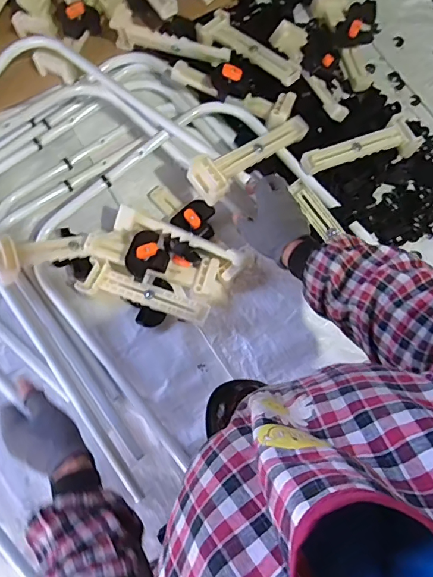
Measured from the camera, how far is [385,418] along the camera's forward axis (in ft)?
0.78

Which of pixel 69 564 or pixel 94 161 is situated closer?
pixel 69 564

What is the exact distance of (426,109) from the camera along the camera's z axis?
772 millimetres

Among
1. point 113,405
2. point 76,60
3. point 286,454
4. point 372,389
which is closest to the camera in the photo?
point 286,454

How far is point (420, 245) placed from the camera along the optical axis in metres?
0.70

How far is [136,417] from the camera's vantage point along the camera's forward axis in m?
0.63

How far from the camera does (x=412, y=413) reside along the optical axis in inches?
9.15

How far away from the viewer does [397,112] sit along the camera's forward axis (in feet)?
2.37

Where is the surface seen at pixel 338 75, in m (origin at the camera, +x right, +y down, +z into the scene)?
(0.219, -0.380, 0.787)

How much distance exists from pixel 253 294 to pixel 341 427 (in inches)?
17.42

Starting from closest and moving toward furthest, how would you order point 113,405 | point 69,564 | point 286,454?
point 286,454, point 69,564, point 113,405

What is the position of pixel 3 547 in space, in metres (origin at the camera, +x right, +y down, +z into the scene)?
(-0.274, 0.333, 0.567)

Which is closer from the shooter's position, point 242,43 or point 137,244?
point 137,244

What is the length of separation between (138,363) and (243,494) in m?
0.45

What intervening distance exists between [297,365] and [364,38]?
576mm

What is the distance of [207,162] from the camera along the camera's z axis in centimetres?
62.1

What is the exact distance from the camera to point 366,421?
0.803ft

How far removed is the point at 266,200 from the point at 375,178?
0.779 feet

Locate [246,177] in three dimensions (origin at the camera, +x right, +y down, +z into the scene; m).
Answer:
(0.044, -0.162, 0.643)

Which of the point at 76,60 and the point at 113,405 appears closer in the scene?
the point at 113,405

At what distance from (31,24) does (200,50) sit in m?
0.30

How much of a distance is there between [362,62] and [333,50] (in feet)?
0.21

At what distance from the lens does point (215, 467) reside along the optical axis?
25.5cm
